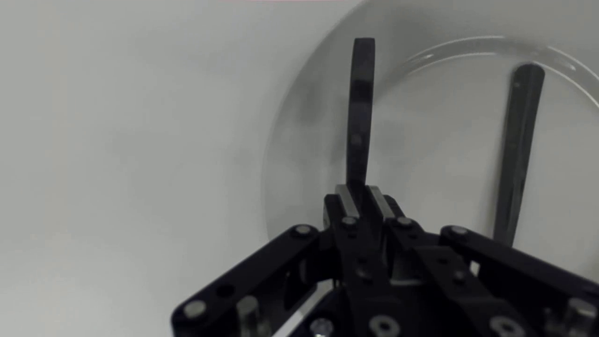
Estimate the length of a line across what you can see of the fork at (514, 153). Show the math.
Actual size: about 1.6 cm
Opposite edges: (502, 151), (529, 156)
Size in pixels = sqrt((529 - 502)^2 + (156 - 151)^2) = 27 px
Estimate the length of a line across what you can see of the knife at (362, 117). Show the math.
Actual size: about 1.2 cm
Opposite edges: (348, 116), (371, 118)
Size in pixels = sqrt((371 - 348)^2 + (118 - 116)^2) = 23 px
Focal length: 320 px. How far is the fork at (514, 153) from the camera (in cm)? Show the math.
Depth = focal length * actual size / size in pixels = 320 * 1.6 / 27 = 19.0 cm
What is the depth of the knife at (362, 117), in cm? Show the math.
Depth = focal length * actual size / size in pixels = 320 * 1.2 / 23 = 16.7 cm
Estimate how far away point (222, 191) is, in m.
0.220
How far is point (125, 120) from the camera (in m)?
0.221
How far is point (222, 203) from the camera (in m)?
0.221
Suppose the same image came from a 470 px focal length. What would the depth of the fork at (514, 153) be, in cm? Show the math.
Depth = focal length * actual size / size in pixels = 470 * 1.6 / 27 = 27.9 cm
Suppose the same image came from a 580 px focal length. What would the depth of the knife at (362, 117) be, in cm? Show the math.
Depth = focal length * actual size / size in pixels = 580 * 1.2 / 23 = 30.3 cm
